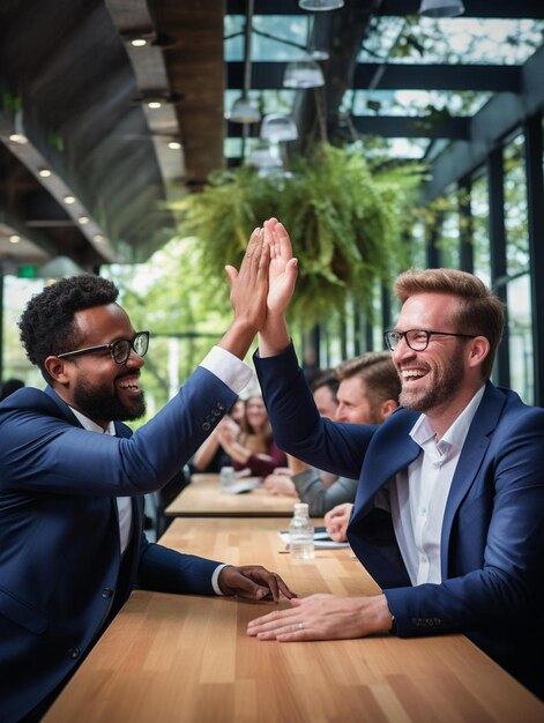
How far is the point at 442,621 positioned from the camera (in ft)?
6.59

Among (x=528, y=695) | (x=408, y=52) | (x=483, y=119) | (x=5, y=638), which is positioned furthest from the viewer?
(x=483, y=119)

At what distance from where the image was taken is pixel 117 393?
245 cm

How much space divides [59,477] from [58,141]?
6.18 m

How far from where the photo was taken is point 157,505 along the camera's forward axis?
6332 millimetres

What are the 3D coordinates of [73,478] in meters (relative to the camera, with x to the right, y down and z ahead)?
(-0.43, 0.25, 2.16)

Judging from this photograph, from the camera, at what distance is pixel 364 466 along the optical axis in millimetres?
2572

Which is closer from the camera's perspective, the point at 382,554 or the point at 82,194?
the point at 382,554

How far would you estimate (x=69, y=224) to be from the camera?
38.5ft

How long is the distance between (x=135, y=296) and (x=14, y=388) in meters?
10.8

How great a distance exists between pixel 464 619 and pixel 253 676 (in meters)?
0.50

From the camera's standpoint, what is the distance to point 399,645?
1963mm

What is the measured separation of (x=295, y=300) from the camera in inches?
256

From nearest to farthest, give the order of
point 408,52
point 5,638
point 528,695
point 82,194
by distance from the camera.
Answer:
1. point 528,695
2. point 5,638
3. point 408,52
4. point 82,194

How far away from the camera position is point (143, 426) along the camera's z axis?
82.5 inches

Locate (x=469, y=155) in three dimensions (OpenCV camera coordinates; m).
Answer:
(1.51, -1.58, 7.61)

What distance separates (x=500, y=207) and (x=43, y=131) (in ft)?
11.1

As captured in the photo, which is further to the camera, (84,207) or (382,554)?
(84,207)

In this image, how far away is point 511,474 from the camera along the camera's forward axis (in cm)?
214

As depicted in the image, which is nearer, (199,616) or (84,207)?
(199,616)

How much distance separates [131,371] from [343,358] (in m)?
10.3

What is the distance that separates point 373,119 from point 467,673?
6900 millimetres

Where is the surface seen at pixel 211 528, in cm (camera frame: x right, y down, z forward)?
(-24, 67, 399)
